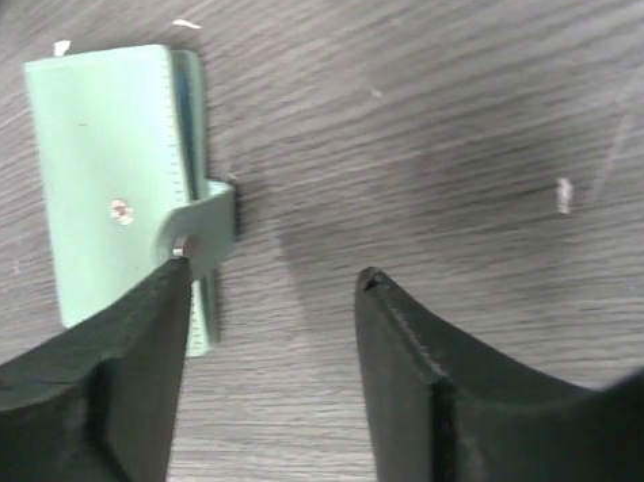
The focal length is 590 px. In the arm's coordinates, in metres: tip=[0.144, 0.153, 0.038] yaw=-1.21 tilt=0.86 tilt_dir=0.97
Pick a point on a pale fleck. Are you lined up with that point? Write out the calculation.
Pale fleck: at (563, 182)
Where the gripper would land, going straight down: (333, 249)
Error right in the image ≈ 0.061 m
Error up in the image ≈ 0.026 m
Image right, in the arm's axes = (cos(yaw), sin(yaw)) = (cos(-1.21), sin(-1.21)) = (0.353, -0.936)
Image up, in the arm's axes = (-sin(yaw), cos(yaw)) = (0.936, 0.353)
Move = error right * image right + error up * image up = 0.061 * (0.353, -0.936) + 0.026 * (0.936, 0.353) = (0.046, -0.048) m
Target = tip + move = (0.144, 0.153) + (0.046, -0.048) = (0.190, 0.105) m
Length of the move = sqrt(0.046^2 + (-0.048)^2) = 0.066 m
Lined up (within 0.02 m)? 0.066 >= 0.02, so no
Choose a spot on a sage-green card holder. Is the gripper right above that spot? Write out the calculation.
Sage-green card holder: at (140, 211)
Where the gripper would land, going straight down: (333, 249)
Error right in the image ≈ -0.067 m
Error up in the image ≈ 0.007 m
Image right, in the arm's axes = (cos(yaw), sin(yaw)) = (cos(-1.21), sin(-1.21)) = (0.353, -0.936)
Image up, in the arm's axes = (-sin(yaw), cos(yaw)) = (0.936, 0.353)
Move = error right * image right + error up * image up = -0.067 * (0.353, -0.936) + 0.007 * (0.936, 0.353) = (-0.017, 0.065) m
Target = tip + move = (0.144, 0.153) + (-0.017, 0.065) = (0.127, 0.218) m
Length of the move = sqrt((-0.017)^2 + 0.065^2) = 0.067 m
Lined up (within 0.02 m)? 0.067 >= 0.02, so no
